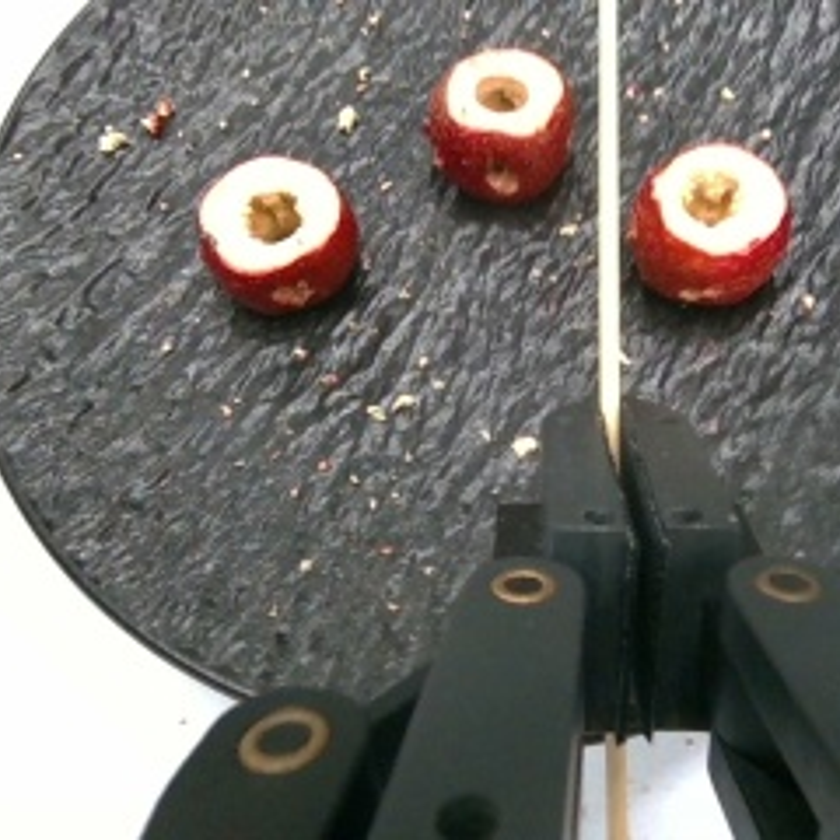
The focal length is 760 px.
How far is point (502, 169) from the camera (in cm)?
15.6
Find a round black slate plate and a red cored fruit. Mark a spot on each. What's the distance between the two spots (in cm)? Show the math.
Round black slate plate: at (257, 516), depth ≈ 13.6 cm
Red cored fruit: at (278, 225), depth ≈ 15.3 cm
Gap in the image plane ≈ 5.7 cm
Depth gap = 15.3 − 13.6 = 1.7 cm
Total distance = √(gap in the image plane² + depth gap²) = √(5.7² + 1.7²) = 5.9 cm
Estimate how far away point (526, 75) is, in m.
0.156
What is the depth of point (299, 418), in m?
0.146
